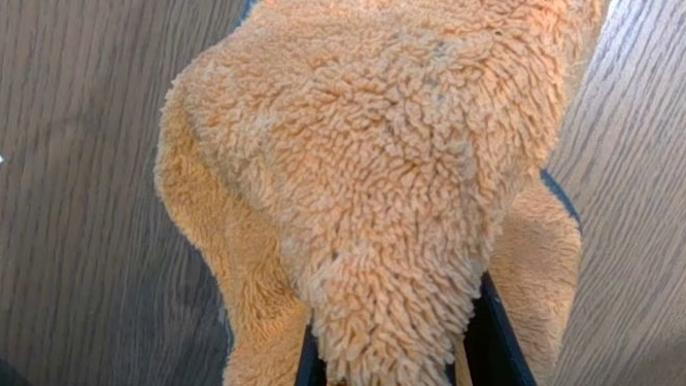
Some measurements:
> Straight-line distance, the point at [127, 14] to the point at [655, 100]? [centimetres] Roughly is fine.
31cm
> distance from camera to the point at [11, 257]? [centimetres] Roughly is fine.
47cm
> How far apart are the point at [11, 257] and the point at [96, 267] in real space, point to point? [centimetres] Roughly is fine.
6cm
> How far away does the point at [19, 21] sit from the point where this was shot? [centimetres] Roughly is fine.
41cm
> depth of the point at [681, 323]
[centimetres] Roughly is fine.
44cm
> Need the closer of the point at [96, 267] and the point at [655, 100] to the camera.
the point at [655, 100]
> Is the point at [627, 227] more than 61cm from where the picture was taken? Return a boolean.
false
